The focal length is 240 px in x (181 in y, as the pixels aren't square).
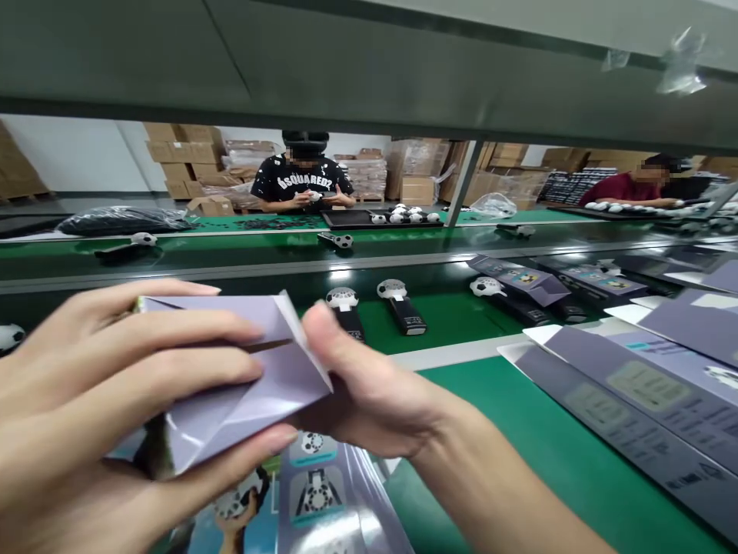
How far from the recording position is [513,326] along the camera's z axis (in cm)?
48.6

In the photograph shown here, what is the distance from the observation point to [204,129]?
433.2 centimetres

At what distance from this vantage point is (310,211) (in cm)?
138.9

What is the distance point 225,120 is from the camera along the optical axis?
34.47 inches

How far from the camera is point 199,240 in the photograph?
1001 mm

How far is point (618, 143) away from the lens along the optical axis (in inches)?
74.79

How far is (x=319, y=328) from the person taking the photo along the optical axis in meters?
0.093

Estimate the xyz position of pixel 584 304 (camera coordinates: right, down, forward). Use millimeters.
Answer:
(502, 86, 594)

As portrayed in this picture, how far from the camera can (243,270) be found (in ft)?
4.030

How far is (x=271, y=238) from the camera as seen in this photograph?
1.389 m

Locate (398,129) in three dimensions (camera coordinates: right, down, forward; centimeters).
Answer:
(10.7, -73.0, 88.3)
